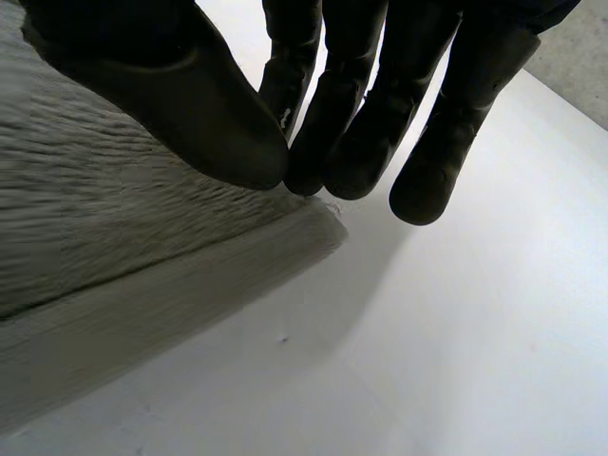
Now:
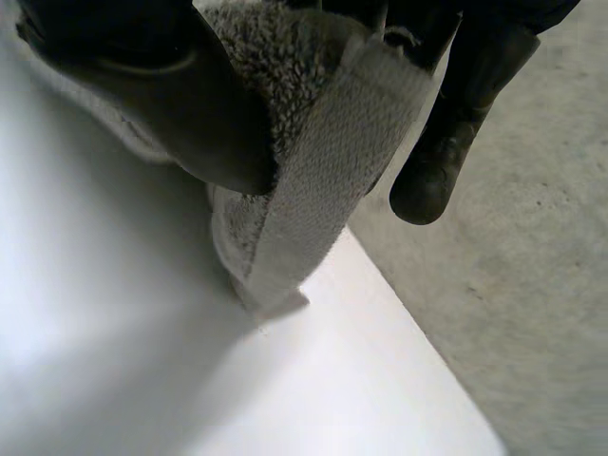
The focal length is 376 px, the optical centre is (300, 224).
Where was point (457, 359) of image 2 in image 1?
out of view
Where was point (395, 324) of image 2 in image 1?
[602, 144]
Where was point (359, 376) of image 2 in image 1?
[603, 201]
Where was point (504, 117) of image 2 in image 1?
out of view
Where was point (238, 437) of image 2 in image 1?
[518, 281]
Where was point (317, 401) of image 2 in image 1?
[578, 231]
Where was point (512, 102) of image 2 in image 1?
out of view
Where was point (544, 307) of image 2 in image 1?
out of view
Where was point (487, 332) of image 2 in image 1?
out of view
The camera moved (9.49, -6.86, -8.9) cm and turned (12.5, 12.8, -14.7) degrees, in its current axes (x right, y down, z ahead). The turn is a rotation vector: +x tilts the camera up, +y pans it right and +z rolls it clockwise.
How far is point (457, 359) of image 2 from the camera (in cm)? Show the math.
Match in image 1: out of view, so can't triangulate
Depth by eye ≈ 61.8 cm
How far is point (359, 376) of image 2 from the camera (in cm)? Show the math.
Match in image 1: (603, 201)
Lens distortion: small
With the camera's turn undone = (603, 201) rotated by (-12.5, -12.8, 14.7) degrees = (478, 340)
Disparity in x = 478 - 359 = 119 px
Pixels from centre = 478 - 300 = 178 px
Depth = (focal length * move right - pixels from centre * move ahead) / disparity = (376 * 9.49 - 178 * (-8.9)) / 119 = (3568.24 - (-1584.2)) / 119 = 5152.44 / 119 = 43.3 cm
